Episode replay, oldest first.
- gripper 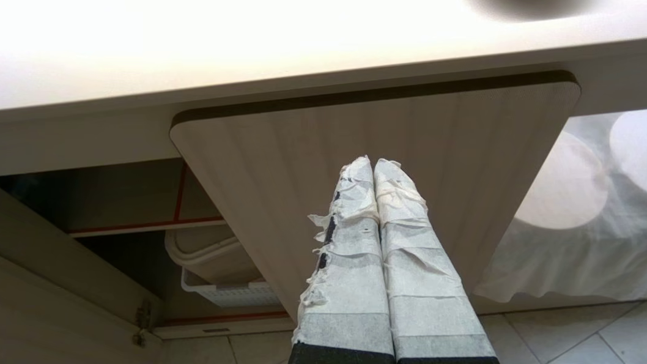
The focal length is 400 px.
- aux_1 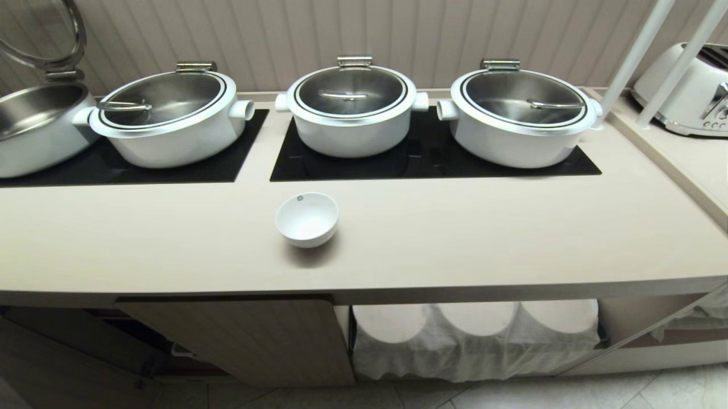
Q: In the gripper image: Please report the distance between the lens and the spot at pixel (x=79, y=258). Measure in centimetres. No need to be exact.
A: 84 cm
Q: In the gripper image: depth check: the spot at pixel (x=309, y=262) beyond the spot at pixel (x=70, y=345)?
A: no
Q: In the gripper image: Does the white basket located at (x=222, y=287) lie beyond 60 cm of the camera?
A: yes
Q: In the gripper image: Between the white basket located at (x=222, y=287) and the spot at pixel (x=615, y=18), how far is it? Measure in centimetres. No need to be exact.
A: 89 cm
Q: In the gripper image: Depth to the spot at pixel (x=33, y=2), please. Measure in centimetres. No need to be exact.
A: 49 cm
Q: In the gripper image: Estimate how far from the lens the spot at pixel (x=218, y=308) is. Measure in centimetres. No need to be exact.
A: 108 cm
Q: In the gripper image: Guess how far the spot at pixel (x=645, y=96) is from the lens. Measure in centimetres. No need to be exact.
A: 41 cm
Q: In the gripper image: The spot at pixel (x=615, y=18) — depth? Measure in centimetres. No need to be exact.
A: 35 cm
